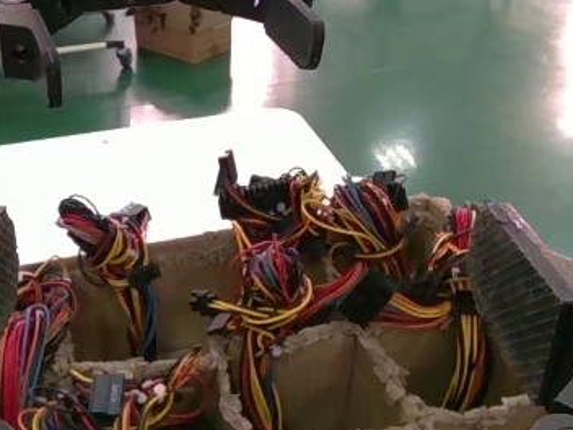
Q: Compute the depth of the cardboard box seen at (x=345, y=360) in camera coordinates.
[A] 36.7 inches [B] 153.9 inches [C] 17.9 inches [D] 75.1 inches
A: [C] 17.9 inches
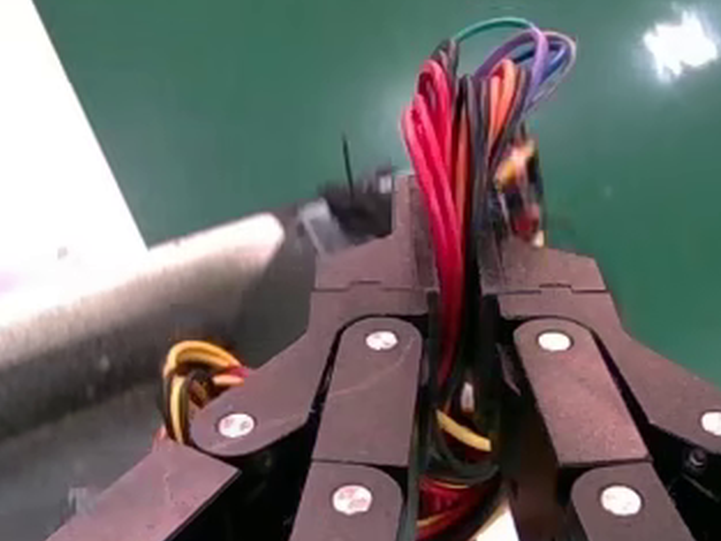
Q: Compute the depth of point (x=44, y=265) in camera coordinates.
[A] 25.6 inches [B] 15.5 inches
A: [A] 25.6 inches
